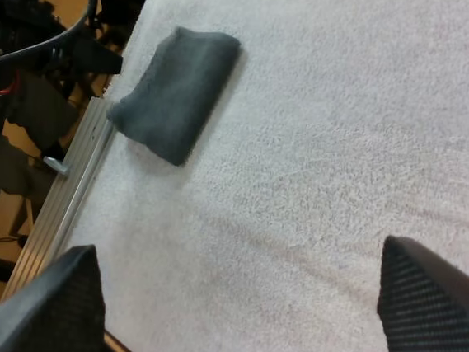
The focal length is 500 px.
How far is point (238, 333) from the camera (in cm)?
41.9
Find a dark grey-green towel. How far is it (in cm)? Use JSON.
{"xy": [164, 114], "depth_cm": 56.0}
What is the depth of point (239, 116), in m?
0.517
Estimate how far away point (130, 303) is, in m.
0.533
